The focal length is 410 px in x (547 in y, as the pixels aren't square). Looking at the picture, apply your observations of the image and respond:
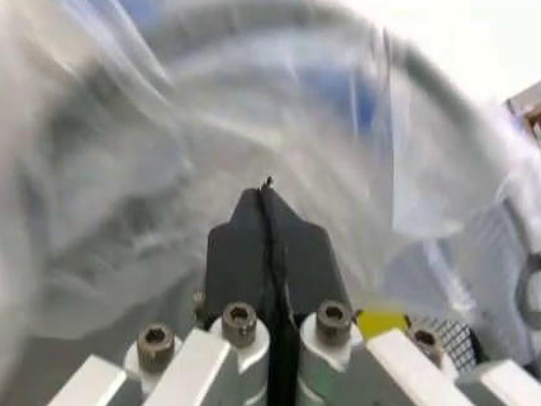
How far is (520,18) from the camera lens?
49.7 cm

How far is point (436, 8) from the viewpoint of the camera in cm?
46.5

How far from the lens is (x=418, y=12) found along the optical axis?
46.5cm

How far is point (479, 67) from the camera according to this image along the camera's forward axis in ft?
1.81
